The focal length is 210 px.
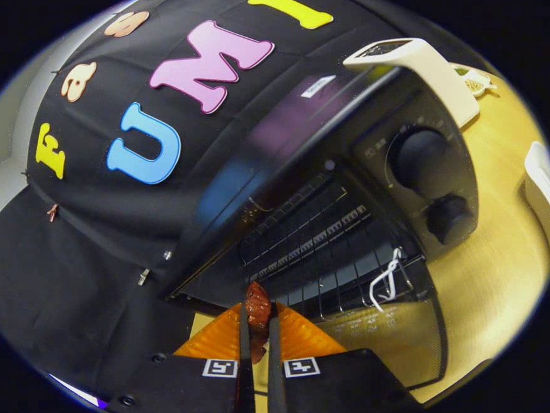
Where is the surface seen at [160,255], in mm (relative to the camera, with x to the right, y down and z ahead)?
(-569, 271, 889)

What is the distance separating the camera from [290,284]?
309mm

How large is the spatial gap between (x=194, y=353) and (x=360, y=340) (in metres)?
0.19

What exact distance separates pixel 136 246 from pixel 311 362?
1.07m

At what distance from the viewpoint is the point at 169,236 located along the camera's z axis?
84.9 cm

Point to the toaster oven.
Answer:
(414, 169)

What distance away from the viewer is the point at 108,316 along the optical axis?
63.9 centimetres

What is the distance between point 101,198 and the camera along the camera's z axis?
2.324 feet

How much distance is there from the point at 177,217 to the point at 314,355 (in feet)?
2.80

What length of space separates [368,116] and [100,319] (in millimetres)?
1271

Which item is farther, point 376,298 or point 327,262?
point 327,262

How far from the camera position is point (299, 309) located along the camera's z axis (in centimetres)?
26.2

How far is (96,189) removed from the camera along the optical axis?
2.291 feet

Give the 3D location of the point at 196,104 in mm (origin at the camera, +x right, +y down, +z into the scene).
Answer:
(-247, -393, 568)

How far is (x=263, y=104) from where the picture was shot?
22.80 inches

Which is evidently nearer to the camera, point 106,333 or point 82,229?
point 106,333

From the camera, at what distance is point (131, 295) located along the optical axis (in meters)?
0.78

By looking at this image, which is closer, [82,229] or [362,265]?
[362,265]
